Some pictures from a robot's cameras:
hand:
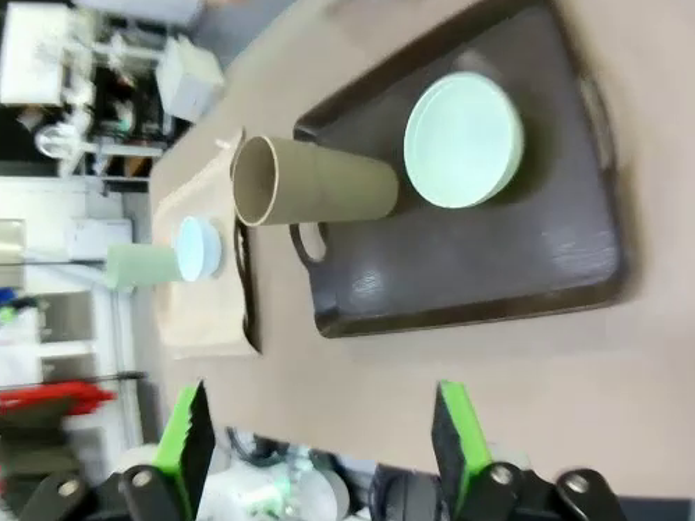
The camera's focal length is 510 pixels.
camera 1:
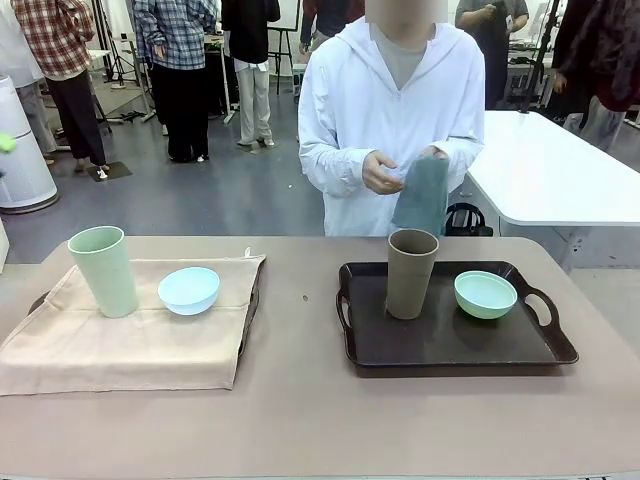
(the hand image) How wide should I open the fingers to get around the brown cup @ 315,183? The brown cup @ 315,183 is roughly 77mm across.
